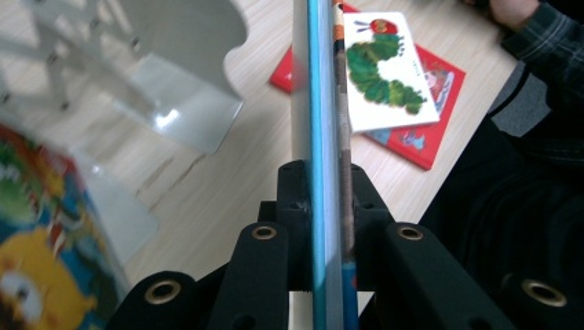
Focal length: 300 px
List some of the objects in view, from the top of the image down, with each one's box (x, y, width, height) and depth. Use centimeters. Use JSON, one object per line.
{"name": "white metal bookend", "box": [21, 0, 226, 153], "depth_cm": 37.9}
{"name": "white caterpillar book", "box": [344, 12, 95, 121], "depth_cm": 40.3}
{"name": "red book", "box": [270, 45, 196, 125], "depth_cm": 40.5}
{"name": "colorful picture book", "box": [0, 124, 127, 206], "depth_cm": 23.4}

